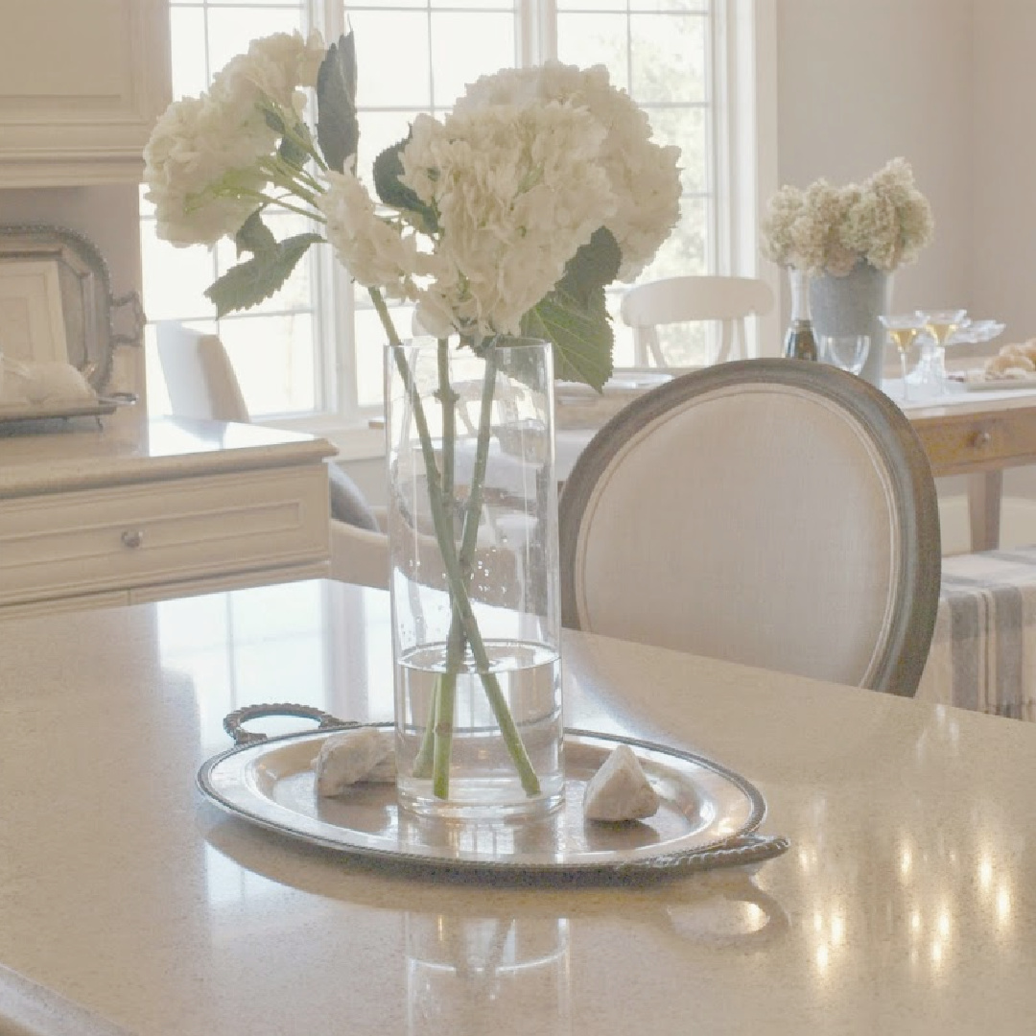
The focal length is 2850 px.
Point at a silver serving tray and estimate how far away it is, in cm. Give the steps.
Position in the image: (513, 847)
Edge pixels: (198, 786), (787, 843)
Apparent size = sqrt((787 - 198)^2 + (843 - 786)^2) = 592 px
Actual size ≈ 41.1 cm
Distance = focal length * actual size / apparent size = 2850 * 41.1 / 592 = 197.9 cm
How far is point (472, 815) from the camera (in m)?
1.950
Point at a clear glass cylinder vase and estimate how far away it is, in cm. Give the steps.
Position in the image: (473, 575)
Edge pixels: (468, 347), (481, 815)
Apparent size = sqrt((481 - 468)^2 + (815 - 347)^2) = 468 px
Actual size ≈ 32.0 cm
Distance = focal length * actual size / apparent size = 2850 * 32.0 / 468 = 194.9 cm
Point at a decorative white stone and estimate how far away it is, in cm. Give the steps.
Position in the image: (351, 760)
Edge pixels: (317, 781), (388, 736)
Apparent size = sqrt((388 - 317)^2 + (781 - 736)^2) = 84 px
Actual size ≈ 6.1 cm
Distance = focal length * actual size / apparent size = 2850 * 6.1 / 84 = 207.0 cm
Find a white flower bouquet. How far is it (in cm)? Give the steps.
Position in the image: (429, 229)
Edge pixels: (247, 53), (600, 385)
Apparent size = sqrt((600 - 247)^2 + (385 - 53)^2) = 485 px
Actual size ≈ 32.7 cm
Distance = focal length * actual size / apparent size = 2850 * 32.7 / 485 = 192.2 cm
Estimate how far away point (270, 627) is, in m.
2.664
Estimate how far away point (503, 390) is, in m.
1.928
